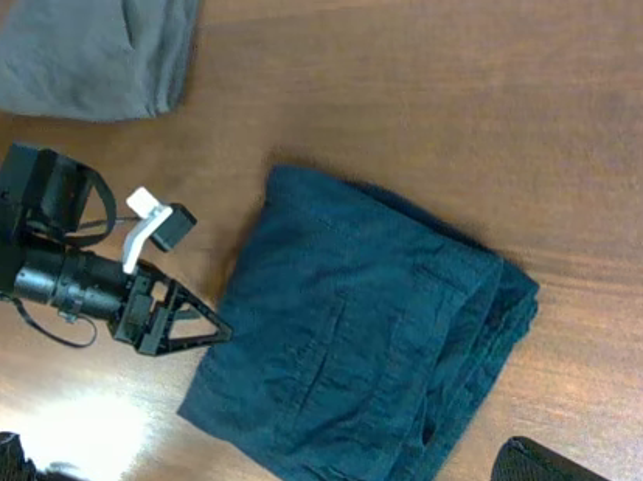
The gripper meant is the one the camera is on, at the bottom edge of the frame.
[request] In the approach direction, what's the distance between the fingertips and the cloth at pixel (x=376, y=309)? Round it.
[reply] 13 in.
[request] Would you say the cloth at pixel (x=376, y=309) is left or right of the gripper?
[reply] Right.
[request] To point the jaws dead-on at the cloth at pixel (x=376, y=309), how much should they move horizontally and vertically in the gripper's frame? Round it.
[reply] Right 4 in / down 6 in.
